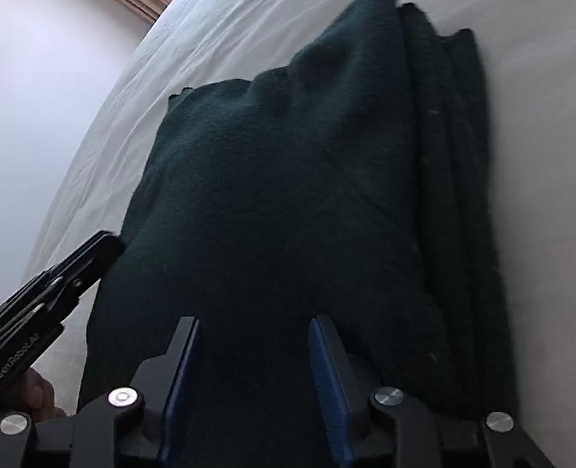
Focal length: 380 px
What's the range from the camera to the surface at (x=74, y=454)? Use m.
0.054 m

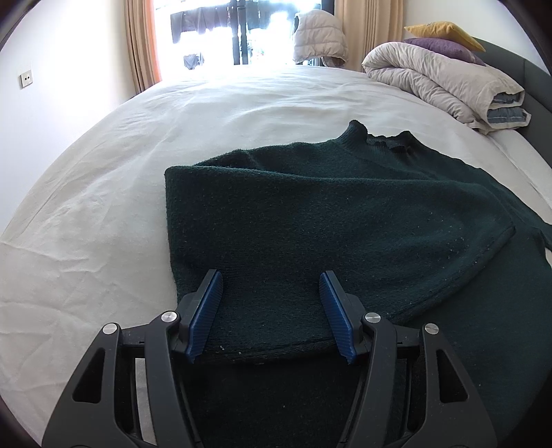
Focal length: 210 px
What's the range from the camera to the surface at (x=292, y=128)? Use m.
0.294 m

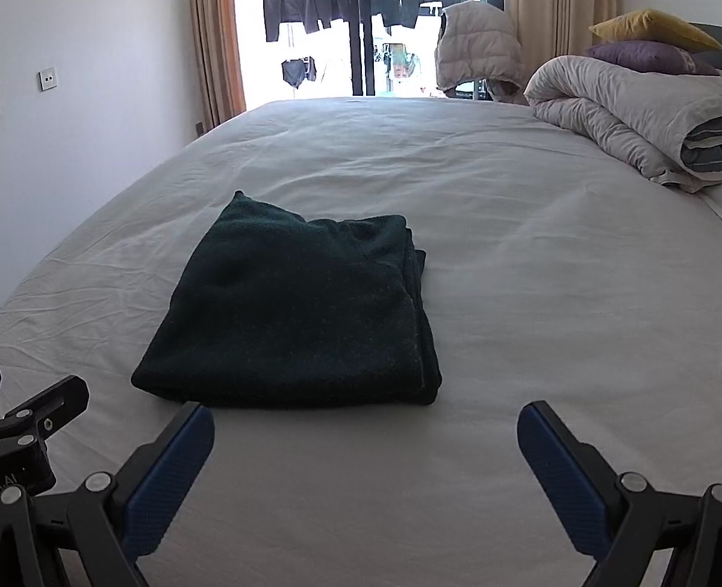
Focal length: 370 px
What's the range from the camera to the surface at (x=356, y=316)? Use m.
0.314 m

